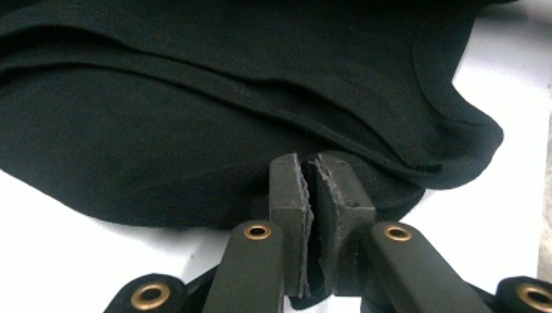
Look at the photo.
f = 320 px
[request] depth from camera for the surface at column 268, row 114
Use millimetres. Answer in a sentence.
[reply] The surface at column 268, row 114 sits 149 millimetres from the camera.
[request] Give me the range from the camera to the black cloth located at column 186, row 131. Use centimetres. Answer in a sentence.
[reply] The black cloth located at column 186, row 131 has a depth from the camera of 15.0 centimetres.
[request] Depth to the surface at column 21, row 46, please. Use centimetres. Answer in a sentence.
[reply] The surface at column 21, row 46 lies at roughly 16.5 centimetres from the camera.
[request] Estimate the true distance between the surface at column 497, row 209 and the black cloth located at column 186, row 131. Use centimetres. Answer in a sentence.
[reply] Taking depth into account, the surface at column 497, row 209 and the black cloth located at column 186, row 131 are 14.8 centimetres apart.
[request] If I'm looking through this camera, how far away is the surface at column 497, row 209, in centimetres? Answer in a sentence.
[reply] The estimated depth of the surface at column 497, row 209 from the camera is 14.6 centimetres.
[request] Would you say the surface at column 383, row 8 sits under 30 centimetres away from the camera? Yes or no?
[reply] Yes.
